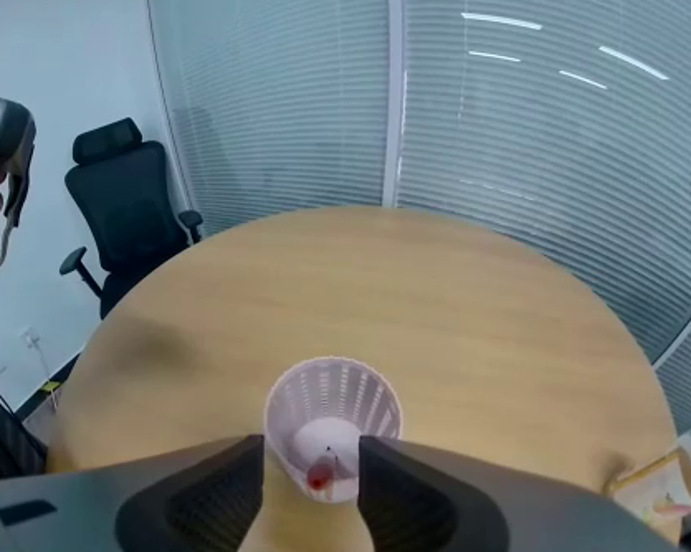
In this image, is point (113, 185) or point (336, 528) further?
point (113, 185)

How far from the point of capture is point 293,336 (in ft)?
1.035

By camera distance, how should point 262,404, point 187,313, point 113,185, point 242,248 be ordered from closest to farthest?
point 262,404 < point 187,313 < point 242,248 < point 113,185

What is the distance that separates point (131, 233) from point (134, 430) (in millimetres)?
1218

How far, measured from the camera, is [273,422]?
0.474ft

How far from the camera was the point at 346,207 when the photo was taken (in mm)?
754

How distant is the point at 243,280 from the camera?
419 mm

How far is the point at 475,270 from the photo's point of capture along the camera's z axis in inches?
19.24

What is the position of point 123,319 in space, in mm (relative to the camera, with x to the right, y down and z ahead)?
(-367, 63, 313)

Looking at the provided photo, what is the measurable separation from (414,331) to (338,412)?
6.76 inches

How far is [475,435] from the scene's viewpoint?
0.714 feet

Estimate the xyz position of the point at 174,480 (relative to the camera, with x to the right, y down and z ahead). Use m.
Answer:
(-0.047, 0.057, 0.046)

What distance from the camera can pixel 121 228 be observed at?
3.078ft

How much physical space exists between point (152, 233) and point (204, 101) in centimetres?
68.2

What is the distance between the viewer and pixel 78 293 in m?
0.931

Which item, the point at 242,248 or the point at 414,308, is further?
the point at 242,248

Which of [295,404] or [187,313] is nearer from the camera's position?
[295,404]

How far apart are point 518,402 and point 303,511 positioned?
262 mm

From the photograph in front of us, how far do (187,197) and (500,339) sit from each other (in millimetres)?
1467

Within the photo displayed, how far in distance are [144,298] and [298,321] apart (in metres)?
0.296

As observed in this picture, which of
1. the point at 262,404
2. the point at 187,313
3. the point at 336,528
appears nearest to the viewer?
the point at 336,528

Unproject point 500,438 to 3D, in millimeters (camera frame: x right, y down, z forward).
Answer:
(169, 162, 214)

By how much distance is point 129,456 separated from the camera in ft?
0.498
